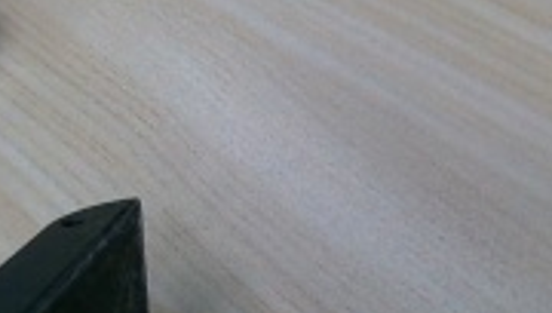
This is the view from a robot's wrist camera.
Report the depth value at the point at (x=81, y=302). Approx. 0.071 metres
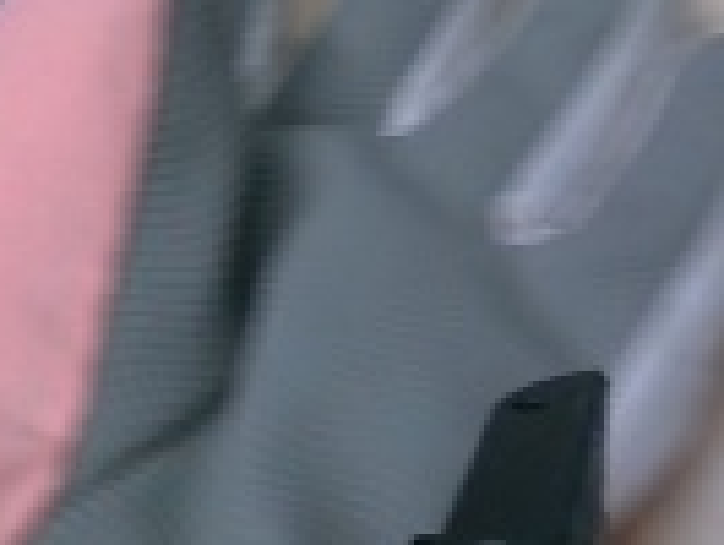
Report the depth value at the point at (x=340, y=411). Approx. 0.160 metres
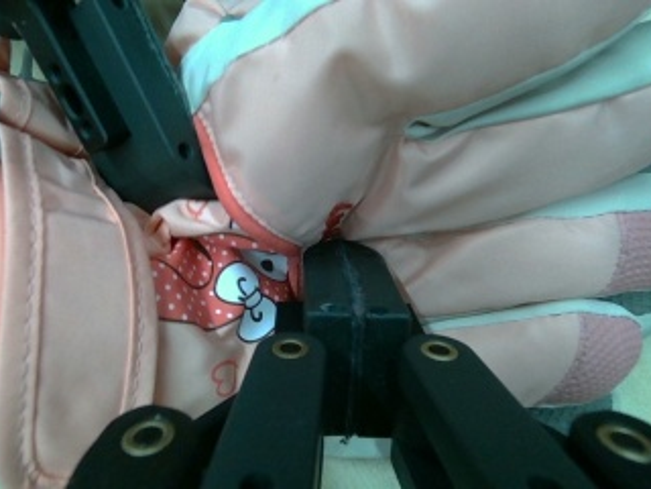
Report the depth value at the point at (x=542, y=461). Approx. 0.050 metres
